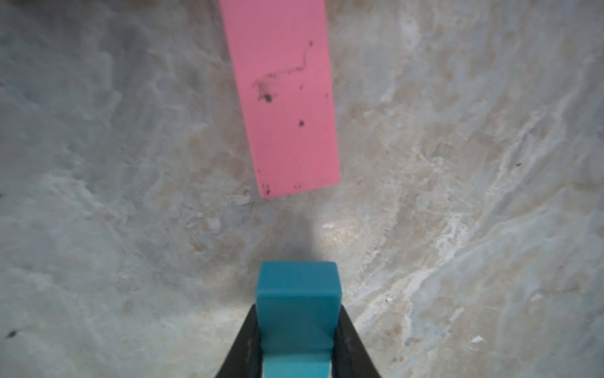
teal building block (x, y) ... <296, 301>
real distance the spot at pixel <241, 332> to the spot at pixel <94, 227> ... 2.7 in
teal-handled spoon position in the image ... Not visible
